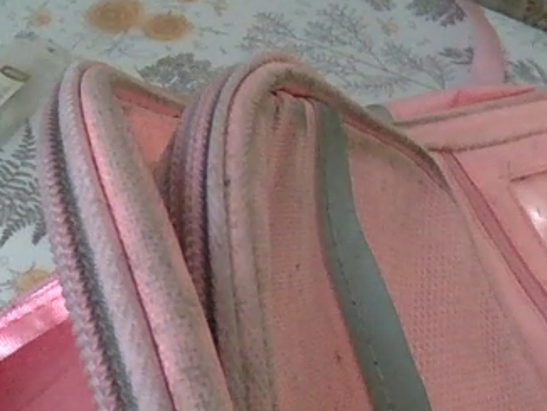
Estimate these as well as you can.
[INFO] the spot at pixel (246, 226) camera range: 3.4 inches
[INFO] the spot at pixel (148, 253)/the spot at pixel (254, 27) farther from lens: the spot at pixel (254, 27)
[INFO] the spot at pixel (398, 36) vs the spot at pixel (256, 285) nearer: the spot at pixel (256, 285)
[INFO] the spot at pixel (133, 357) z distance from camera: 2.5 inches
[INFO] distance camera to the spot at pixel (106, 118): 3.2 inches
